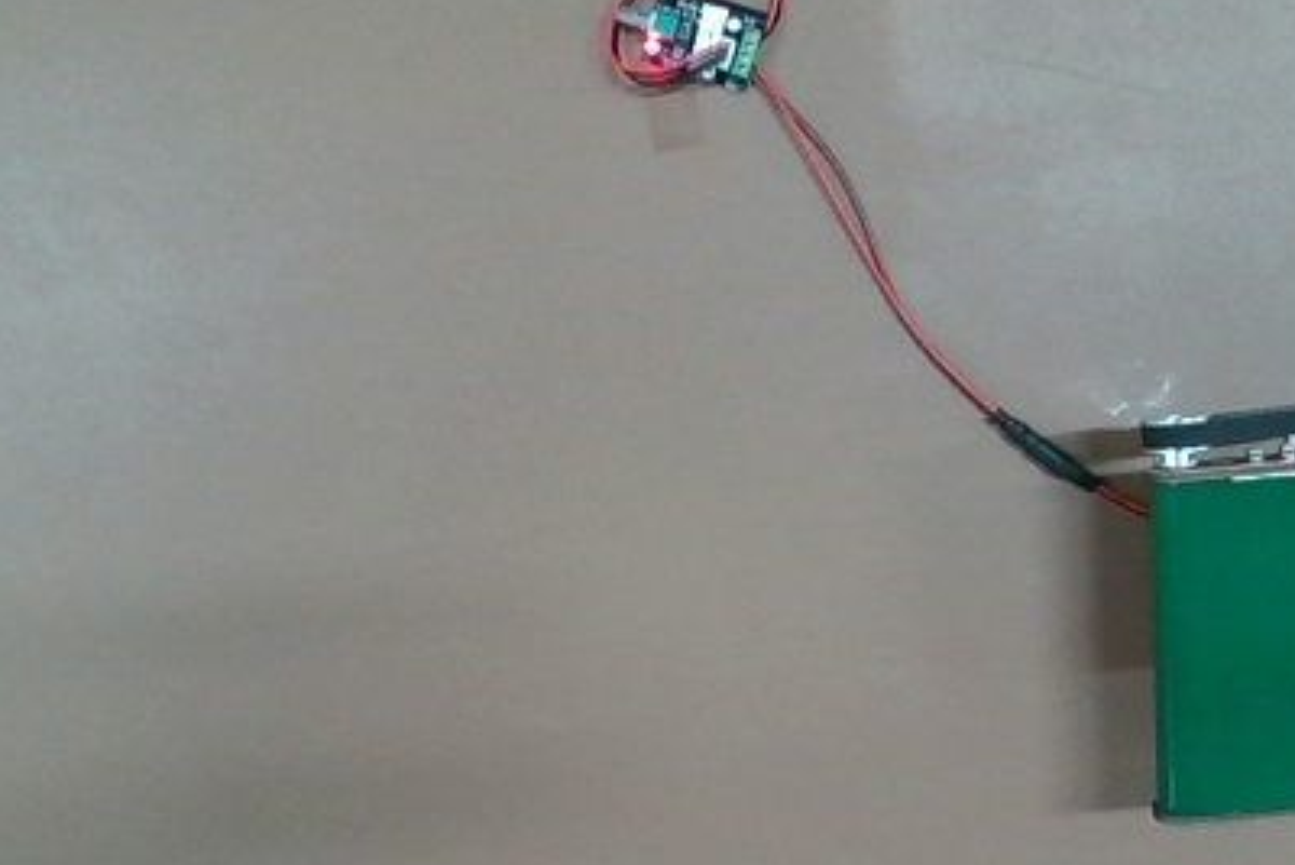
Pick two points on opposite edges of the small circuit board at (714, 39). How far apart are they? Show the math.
True size ~ 4.9 cm
Opposite edges: (649, 20), (754, 52)
Size in pixels = sqrt((754 - 649)**2 + (52 - 20)**2) = 110 px
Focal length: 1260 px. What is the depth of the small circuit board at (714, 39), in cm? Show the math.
Distance = focal length * true size / size in pixels = 1260 * 4.9 / 110 = 56.1 cm
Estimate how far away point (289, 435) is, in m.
0.598
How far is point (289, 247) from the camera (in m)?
0.582
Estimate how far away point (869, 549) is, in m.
0.602
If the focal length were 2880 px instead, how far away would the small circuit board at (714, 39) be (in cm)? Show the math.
Distance = focal length * true size / size in pixels = 2880 * 4.9 / 110 = 128.3 cm
